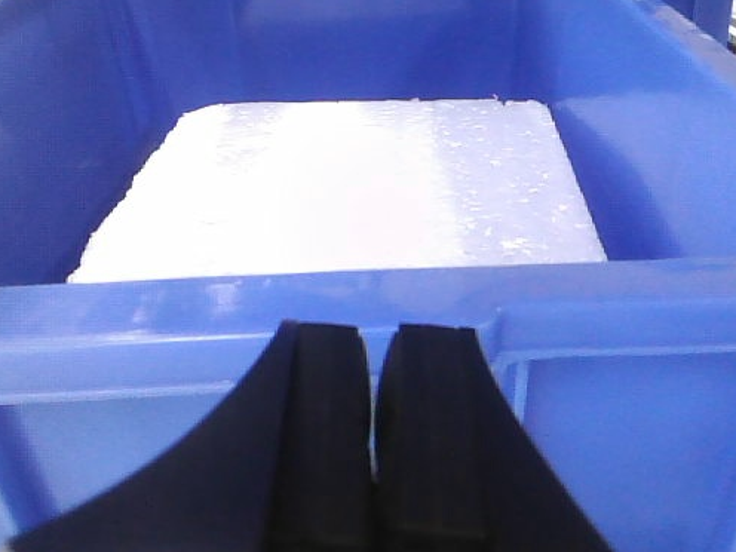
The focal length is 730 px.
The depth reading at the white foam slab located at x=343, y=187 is 389mm.
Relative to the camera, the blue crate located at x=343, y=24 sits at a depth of 573mm.
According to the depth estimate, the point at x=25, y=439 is 185mm from the camera.
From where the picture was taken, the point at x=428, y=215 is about 362mm away.
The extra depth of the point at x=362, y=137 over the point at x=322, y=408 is 341mm.
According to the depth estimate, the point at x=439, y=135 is 436mm from the camera.
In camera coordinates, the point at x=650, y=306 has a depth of 160mm.
